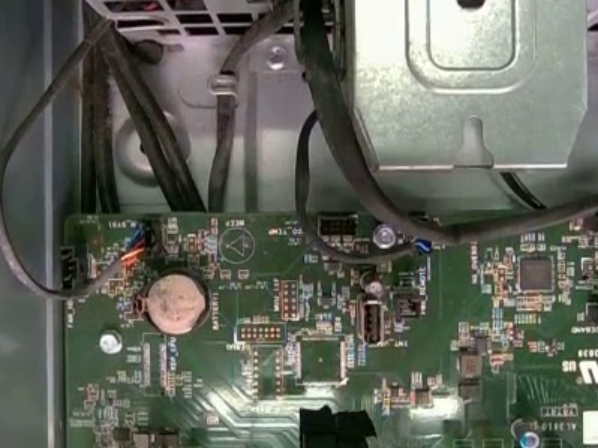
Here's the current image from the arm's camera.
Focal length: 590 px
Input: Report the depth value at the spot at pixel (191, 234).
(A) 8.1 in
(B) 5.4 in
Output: (A)
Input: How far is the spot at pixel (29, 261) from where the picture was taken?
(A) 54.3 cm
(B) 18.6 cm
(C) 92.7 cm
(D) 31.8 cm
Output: (B)
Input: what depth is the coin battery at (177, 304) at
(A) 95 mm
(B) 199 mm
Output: (B)
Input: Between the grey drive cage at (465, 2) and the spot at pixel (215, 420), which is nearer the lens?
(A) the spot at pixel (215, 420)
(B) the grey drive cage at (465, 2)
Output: (B)
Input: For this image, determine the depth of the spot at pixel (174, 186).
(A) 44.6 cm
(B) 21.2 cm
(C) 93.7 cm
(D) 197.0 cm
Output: (B)
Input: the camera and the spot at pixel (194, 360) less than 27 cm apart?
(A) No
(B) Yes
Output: (B)
